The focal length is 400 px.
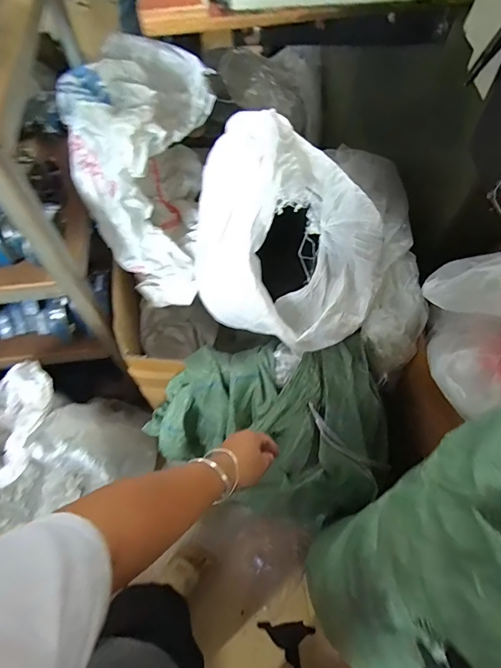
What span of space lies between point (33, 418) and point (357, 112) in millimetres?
1301

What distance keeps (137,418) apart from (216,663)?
0.681 m

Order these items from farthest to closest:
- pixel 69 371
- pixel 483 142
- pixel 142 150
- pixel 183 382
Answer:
1. pixel 69 371
2. pixel 183 382
3. pixel 142 150
4. pixel 483 142

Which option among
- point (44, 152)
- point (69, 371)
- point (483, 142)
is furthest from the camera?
point (69, 371)

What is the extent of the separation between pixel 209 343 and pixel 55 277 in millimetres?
427

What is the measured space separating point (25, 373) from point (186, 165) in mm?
633

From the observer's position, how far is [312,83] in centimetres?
155.6

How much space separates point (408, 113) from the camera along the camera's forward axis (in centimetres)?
114.3

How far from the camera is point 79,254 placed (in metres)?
0.823

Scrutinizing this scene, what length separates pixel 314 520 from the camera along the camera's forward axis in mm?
1008

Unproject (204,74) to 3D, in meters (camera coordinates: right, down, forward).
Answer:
(-0.097, -0.550, 0.850)

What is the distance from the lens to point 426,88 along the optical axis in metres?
1.039

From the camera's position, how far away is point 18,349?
1.012m

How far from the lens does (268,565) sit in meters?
1.111

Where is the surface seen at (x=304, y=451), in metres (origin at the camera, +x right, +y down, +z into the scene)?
(0.115, 0.248, 0.849)

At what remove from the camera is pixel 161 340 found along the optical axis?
1049 millimetres

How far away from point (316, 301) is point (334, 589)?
50.8 centimetres

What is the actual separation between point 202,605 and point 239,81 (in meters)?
1.927

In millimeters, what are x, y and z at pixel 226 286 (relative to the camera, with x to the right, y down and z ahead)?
(-46, -91, 765)

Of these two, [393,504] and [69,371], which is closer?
[393,504]

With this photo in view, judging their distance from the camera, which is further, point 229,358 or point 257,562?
point 257,562

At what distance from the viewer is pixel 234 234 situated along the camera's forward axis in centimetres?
70.7

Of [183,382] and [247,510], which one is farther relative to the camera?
[247,510]
